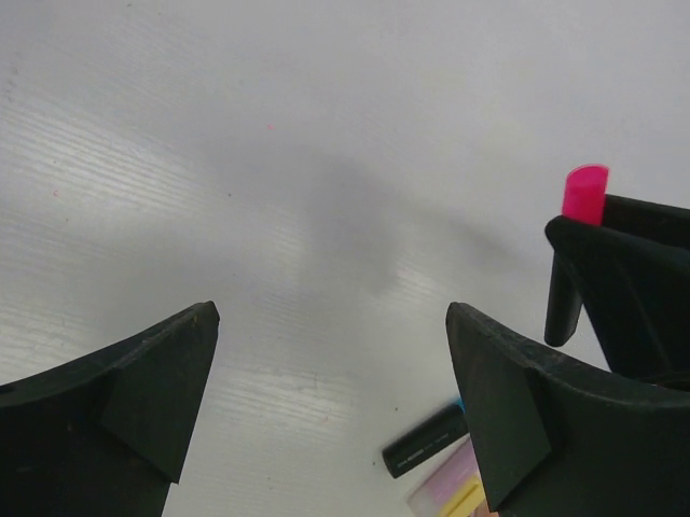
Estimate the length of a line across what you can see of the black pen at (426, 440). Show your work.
Physical size: about 2.5 cm
Edge pixels: (417, 425), (435, 453)
Size in pixels = sqrt((435 - 417)^2 + (453 - 425)^2) = 33 px
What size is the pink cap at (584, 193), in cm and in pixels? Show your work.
Physical size: about 2.7 cm
Edge pixels: (580, 222), (589, 164)
Size in pixels = sqrt((589 - 580)^2 + (222 - 164)^2) = 59 px
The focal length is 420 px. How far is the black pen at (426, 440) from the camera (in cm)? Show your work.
Distance from the camera = focal length * physical size / size in pixels = 420 * 2.5 / 33 = 31.8 cm
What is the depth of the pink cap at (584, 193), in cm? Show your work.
Distance from the camera = focal length * physical size / size in pixels = 420 * 2.7 / 59 = 19.2 cm
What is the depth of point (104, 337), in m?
0.237
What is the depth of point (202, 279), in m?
0.256
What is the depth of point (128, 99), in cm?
23.2
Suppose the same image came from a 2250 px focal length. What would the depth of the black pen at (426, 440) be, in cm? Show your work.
Distance from the camera = focal length * physical size / size in pixels = 2250 * 2.5 / 33 = 170.5 cm
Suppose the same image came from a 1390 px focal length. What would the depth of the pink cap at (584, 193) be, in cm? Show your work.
Distance from the camera = focal length * physical size / size in pixels = 1390 * 2.7 / 59 = 63.6 cm
